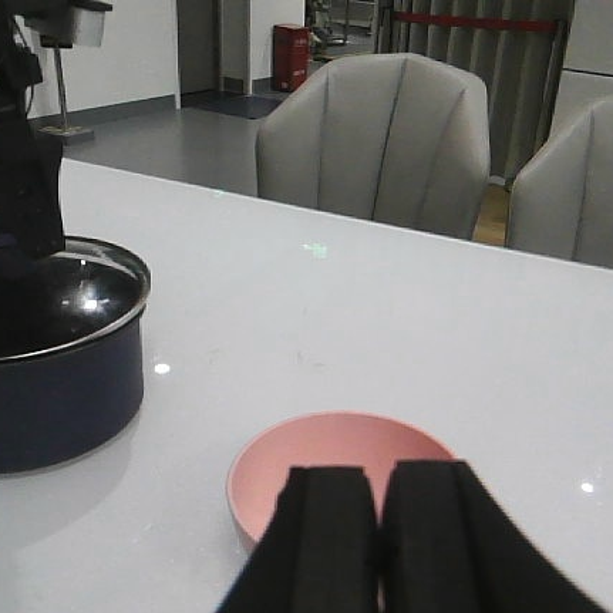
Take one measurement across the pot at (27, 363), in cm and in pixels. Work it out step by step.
True span: about 13.5 cm
Opposite edges: (31, 272), (31, 468)
Span in the image = 468 - 272 = 196 px
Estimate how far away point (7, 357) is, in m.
0.417
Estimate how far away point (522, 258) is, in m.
0.897
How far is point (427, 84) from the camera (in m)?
1.401
